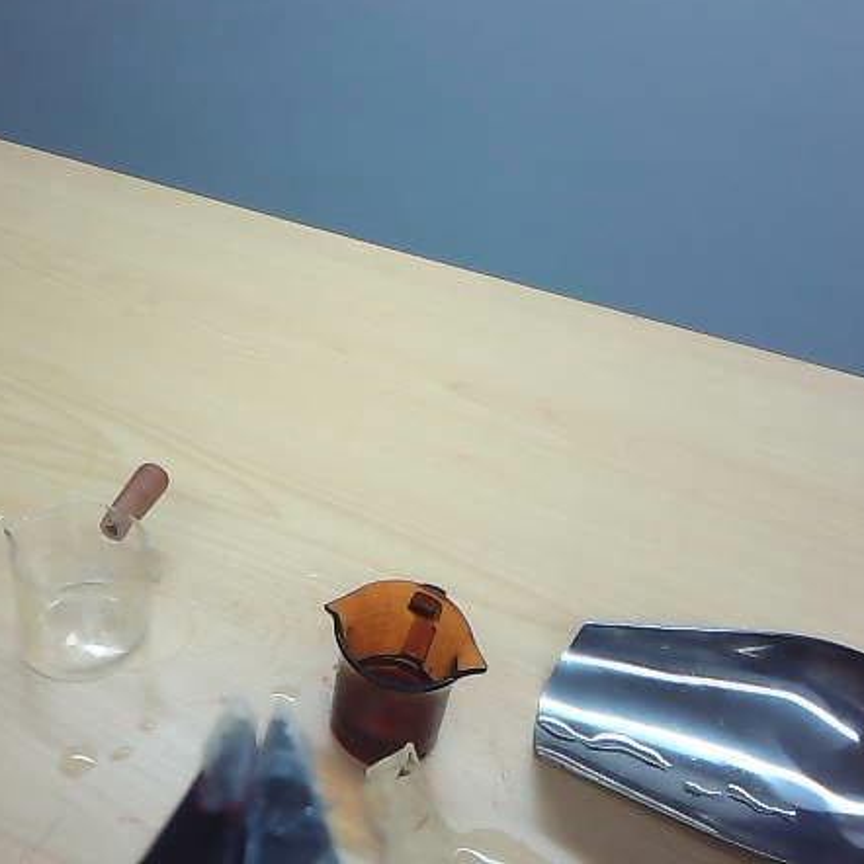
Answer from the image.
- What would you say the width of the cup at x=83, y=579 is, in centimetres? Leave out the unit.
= 7.0
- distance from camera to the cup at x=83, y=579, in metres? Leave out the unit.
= 0.464
